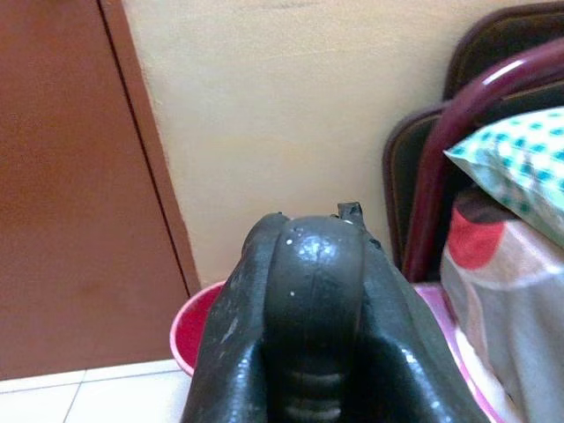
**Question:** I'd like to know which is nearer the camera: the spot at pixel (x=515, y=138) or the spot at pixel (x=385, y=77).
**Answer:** the spot at pixel (x=515, y=138)

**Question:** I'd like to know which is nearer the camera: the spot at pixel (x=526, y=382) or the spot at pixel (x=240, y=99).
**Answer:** the spot at pixel (x=526, y=382)

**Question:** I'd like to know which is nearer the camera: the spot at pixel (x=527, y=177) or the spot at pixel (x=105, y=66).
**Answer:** the spot at pixel (x=527, y=177)

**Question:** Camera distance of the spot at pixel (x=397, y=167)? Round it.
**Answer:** 0.66 meters

